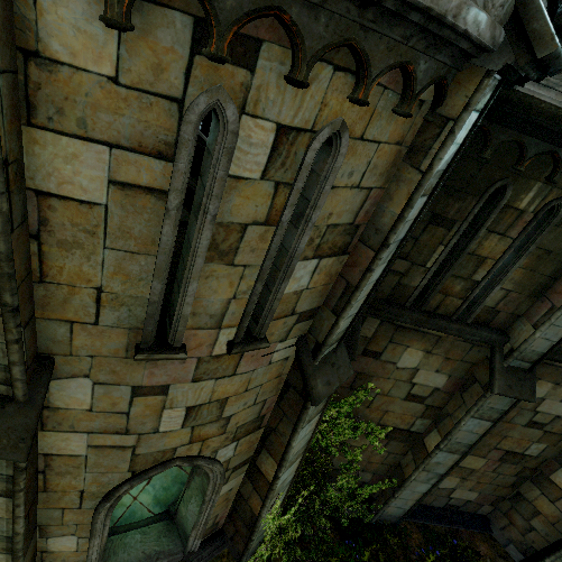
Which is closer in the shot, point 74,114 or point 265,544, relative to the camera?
point 74,114

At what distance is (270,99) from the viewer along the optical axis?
8.06ft

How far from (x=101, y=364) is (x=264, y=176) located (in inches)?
101

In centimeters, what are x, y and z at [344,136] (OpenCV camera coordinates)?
(51, -118, 290)

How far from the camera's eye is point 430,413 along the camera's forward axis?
827cm

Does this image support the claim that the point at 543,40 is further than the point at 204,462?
No

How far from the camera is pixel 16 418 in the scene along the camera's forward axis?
3.28 m

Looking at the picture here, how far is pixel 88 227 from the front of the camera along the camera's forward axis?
269cm

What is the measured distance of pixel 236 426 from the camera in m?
5.45

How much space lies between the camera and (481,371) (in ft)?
24.6

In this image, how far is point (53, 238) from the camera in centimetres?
270

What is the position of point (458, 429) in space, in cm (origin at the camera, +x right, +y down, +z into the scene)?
(356, 298, 768)

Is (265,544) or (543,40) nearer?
(543,40)

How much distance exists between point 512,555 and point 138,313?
40.3 ft

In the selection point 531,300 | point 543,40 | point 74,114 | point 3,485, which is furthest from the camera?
point 531,300

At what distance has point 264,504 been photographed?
21.4ft

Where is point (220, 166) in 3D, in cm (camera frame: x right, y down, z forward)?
(-46, -85, 260)

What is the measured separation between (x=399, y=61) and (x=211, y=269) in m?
2.24

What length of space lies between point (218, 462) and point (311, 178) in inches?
182

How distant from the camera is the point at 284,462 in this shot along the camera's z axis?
592cm

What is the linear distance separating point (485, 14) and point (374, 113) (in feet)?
3.09

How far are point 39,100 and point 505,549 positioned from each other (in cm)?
1386

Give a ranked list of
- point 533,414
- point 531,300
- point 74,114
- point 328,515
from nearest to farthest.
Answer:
point 74,114, point 531,300, point 533,414, point 328,515
